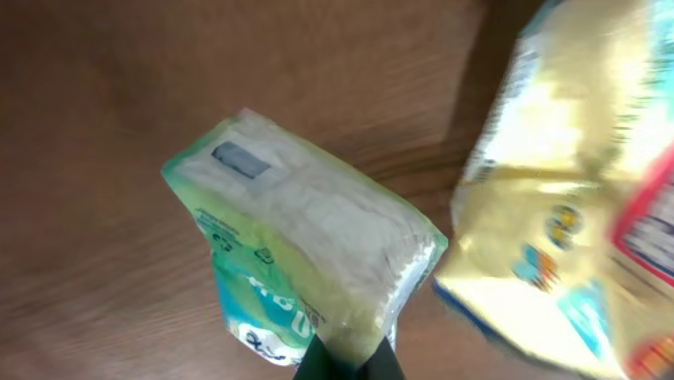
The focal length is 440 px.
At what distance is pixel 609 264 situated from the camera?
0.158 metres

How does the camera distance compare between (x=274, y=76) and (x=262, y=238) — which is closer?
(x=262, y=238)

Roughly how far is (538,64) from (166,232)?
183 mm

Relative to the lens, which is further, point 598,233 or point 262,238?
point 598,233

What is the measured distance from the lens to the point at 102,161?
208 millimetres

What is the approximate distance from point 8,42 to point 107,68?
4.3cm

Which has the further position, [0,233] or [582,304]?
[0,233]

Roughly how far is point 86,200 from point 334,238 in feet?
0.585

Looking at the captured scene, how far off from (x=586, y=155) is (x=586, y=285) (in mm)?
51

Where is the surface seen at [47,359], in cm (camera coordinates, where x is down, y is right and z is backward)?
(9.3, -15.9, -24.2)

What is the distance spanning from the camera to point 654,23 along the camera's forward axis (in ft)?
0.449

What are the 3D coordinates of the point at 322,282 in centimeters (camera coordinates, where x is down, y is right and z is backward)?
(1.7, -0.2, -7.8)

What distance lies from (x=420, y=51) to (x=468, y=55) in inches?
0.83

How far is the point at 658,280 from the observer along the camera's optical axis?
6.06 inches

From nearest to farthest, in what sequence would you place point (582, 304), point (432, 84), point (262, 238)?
point (262, 238), point (582, 304), point (432, 84)

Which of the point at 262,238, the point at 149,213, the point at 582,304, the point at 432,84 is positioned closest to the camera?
the point at 262,238

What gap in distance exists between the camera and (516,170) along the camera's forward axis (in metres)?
0.179

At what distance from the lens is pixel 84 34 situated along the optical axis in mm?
192

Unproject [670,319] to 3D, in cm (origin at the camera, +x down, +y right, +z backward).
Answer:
(4.7, 12.1, -15.0)

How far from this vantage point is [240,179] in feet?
0.290

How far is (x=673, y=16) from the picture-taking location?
5.26 inches

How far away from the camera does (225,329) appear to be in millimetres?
231

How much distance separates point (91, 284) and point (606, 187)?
9.66 inches
